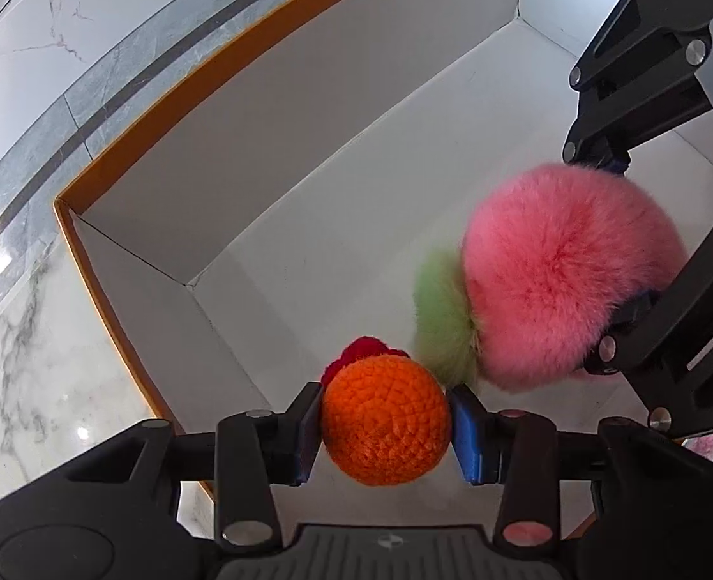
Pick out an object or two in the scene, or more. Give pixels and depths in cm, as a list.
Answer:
- orange crochet ball (384, 420): 12.0 cm
- pom-pom (560, 276): 15.6 cm
- orange-rimmed white box (323, 161): 27.9 cm

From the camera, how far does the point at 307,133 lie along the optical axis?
25.6cm

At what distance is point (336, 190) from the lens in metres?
0.271

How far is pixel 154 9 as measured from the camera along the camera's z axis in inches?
40.87

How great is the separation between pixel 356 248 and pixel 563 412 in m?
0.138

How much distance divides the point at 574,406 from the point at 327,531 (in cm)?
18.8

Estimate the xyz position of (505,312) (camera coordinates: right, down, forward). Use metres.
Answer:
(0.054, 0.008, 0.167)

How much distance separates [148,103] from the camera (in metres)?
0.932

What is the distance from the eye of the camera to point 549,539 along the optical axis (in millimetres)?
57

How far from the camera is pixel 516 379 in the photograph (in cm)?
17.2

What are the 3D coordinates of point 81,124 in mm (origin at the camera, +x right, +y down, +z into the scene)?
(-674, -393, 969)

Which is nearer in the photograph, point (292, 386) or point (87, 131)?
point (292, 386)

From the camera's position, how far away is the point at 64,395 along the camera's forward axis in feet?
0.890

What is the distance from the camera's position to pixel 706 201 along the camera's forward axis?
0.224 meters

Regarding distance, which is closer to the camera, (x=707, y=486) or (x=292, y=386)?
(x=707, y=486)

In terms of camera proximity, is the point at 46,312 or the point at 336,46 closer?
the point at 336,46

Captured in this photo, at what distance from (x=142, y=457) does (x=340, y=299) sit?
0.175m

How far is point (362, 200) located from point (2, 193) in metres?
1.186
